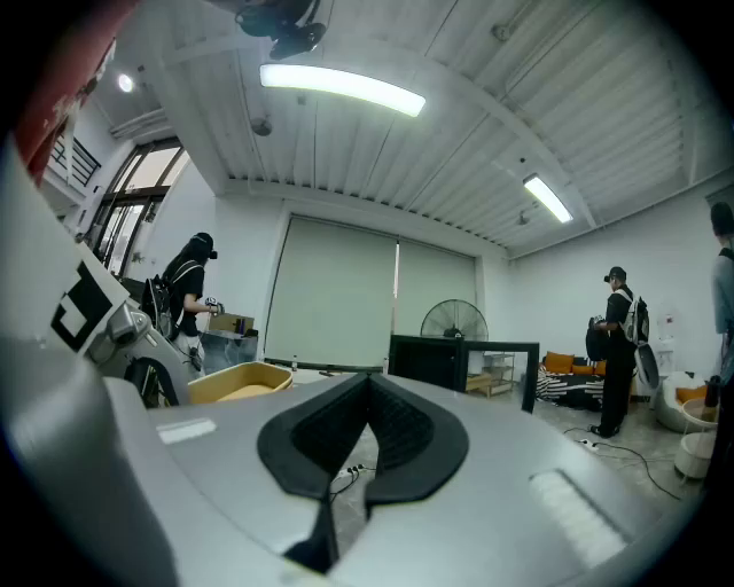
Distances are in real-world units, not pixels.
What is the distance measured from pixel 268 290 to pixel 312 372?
1.228m

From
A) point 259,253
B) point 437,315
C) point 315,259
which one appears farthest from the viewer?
point 315,259

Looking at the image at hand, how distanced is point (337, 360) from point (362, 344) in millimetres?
424

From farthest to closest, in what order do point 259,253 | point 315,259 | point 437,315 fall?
1. point 315,259
2. point 259,253
3. point 437,315

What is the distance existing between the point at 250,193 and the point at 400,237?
8.087 feet

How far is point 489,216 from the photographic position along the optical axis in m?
2.373

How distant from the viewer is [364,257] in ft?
8.640

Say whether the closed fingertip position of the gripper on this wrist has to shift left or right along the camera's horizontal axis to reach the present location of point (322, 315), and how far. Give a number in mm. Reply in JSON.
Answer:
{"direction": "left", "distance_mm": 622}

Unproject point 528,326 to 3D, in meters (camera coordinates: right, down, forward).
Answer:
(3.133, 0.702, 2.645)

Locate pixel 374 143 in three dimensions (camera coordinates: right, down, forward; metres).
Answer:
(0.069, -1.580, 1.539)

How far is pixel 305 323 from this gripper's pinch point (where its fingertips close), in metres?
2.362

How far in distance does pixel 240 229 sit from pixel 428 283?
3044 millimetres

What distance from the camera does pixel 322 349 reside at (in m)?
2.284

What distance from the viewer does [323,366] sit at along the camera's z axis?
2.253 m

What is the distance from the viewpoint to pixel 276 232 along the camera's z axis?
2178 mm

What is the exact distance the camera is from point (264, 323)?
2.064m

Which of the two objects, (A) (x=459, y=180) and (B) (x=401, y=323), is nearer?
(A) (x=459, y=180)

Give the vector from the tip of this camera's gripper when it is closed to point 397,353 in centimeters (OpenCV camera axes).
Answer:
(17.0, 29.9, 81.6)

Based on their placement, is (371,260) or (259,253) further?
(371,260)

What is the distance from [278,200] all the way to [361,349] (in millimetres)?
2543

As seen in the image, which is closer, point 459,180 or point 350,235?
point 459,180

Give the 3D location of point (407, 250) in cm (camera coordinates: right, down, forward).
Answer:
(67.2, -67.8, 285.5)

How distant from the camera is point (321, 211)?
2.434 m

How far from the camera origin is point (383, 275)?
2678mm

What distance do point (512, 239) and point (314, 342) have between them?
158.60 inches

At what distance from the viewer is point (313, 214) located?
2485 millimetres

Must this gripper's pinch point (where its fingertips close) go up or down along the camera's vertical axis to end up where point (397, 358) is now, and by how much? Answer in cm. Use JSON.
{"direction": "down", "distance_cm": 32.4}
